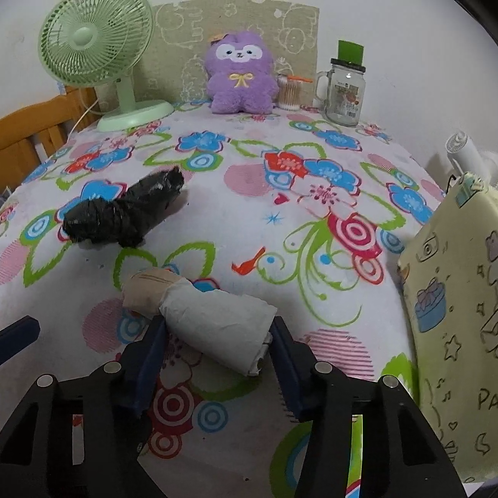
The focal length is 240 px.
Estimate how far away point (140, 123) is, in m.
0.38
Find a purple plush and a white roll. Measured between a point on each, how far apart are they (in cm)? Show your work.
Purple plush: pixel (239, 61), depth ≈ 32.4 cm
White roll: pixel (224, 325), depth ≈ 10.5 cm
Gap in the image plane ≈ 41.0 cm
Depth gap = 32.4 − 10.5 = 21.9 cm
Total distance = √(gap in the image plane² + depth gap²) = √(41.0² + 21.9²) = 46.5 cm
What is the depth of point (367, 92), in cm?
39.2
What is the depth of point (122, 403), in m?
0.06
